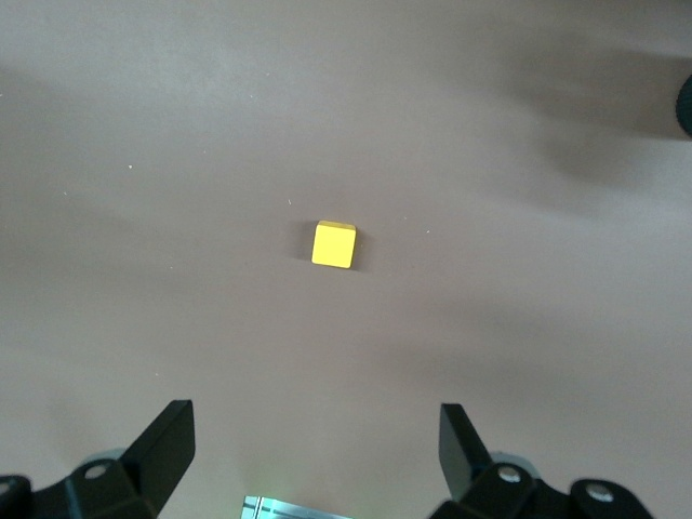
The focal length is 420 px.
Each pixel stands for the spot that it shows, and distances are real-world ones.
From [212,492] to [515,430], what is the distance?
1.618 ft

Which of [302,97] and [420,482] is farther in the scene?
[420,482]

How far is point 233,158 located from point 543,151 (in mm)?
408

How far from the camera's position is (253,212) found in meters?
0.574

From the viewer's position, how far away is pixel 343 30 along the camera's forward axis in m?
0.518

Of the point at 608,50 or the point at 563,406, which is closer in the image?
the point at 608,50

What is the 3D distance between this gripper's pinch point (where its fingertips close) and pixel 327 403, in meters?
0.496

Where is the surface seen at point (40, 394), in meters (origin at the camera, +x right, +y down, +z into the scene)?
(-0.482, 0.208, 0.648)

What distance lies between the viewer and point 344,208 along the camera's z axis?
56.8cm

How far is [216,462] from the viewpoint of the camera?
26.19 inches

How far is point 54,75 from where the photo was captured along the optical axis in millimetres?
543

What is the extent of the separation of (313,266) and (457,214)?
8.29 inches

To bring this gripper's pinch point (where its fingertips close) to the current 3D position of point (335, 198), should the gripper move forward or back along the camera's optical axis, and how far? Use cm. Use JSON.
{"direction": "forward", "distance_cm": 40.2}

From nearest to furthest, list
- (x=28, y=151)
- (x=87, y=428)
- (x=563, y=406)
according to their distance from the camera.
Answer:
(x=28, y=151) → (x=563, y=406) → (x=87, y=428)

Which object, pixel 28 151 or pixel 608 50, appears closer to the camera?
pixel 608 50

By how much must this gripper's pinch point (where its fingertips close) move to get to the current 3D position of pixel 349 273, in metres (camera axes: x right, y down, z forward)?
(0.012, -0.043, 0.424)

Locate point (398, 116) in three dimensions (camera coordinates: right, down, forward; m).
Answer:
(0.064, -0.187, 0.539)

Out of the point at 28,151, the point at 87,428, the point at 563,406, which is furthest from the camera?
the point at 87,428

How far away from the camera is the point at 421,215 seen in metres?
0.566

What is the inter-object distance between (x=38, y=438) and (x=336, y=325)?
20.57 inches

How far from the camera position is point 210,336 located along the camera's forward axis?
0.617 metres

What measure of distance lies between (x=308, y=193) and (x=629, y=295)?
46.8 cm

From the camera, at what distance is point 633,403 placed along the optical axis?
61.5 cm

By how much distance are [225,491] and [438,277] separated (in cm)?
49.0

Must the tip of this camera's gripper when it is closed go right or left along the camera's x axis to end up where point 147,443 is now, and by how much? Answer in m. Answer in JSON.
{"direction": "left", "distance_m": 0.048}

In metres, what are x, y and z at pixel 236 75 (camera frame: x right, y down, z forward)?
(-0.144, -0.239, 0.534)

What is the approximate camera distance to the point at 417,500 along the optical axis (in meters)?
0.666
